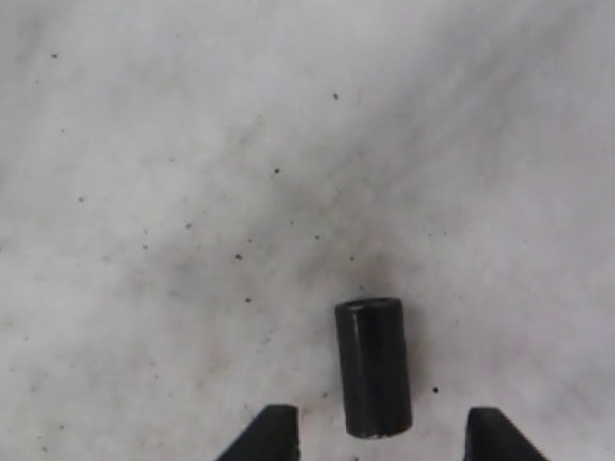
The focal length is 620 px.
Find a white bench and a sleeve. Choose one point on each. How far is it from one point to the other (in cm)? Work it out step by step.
White bench: at (574, 186), depth ≈ 17.6 cm
Sleeve: at (374, 369), depth ≈ 15.8 cm
Gap across the image ≈ 7.5 cm
Depth gap = 17.6 - 15.8 = 1.8 cm
Distance = sqrt(gap across the image^2 + depth gap^2) = sqrt(7.5^2 + 1.8^2) = 7.7 cm
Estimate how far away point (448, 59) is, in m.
0.171
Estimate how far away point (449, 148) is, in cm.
17.2
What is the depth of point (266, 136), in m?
0.167
